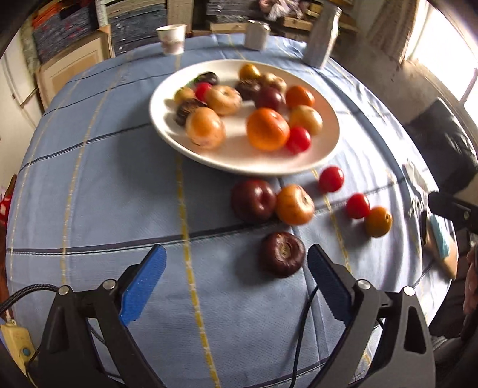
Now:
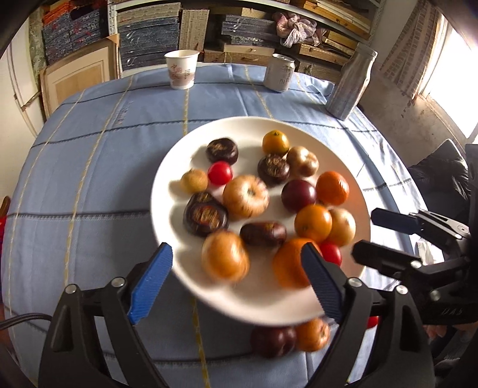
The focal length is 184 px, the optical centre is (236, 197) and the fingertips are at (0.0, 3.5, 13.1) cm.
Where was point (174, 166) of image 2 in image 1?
[167, 90]
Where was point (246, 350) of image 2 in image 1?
[231, 224]
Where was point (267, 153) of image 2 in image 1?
[241, 78]
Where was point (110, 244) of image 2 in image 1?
[115, 151]
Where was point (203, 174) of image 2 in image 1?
[190, 90]
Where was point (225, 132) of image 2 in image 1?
[208, 69]
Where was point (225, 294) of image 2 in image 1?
[208, 155]
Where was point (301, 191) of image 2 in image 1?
[269, 94]
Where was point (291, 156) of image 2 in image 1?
[261, 79]
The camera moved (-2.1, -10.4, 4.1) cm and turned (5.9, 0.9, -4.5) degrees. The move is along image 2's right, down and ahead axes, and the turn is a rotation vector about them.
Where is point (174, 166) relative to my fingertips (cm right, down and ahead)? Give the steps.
Same point in image 1: (167, 90)
Lens distortion: too large to triangulate
Depth ≈ 19.4 cm
Right of the camera ≈ -6.8 cm
Down from the camera ≈ -3.3 cm
Offset = (right, down, depth) - fingertips = (-6.8, -3.3, 19.4) - (0.0, 3.5, 13.1) = (-6.8, -6.8, 6.3) cm
If I closed now, would that point be between the fingertips? no
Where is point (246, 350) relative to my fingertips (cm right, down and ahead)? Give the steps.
Same point in image 1: (231, 224)
Lens distortion: too large to triangulate
Depth ≈ 13.0 cm
Right of the camera ≈ 1.0 cm
Down from the camera ≈ 14.8 cm
Offset = (right, down, depth) - fingertips = (1.0, 14.8, 13.0) - (0.0, 3.5, 13.1) = (1.0, 11.3, -0.1) cm
If I closed now, would that point be between the fingertips? no
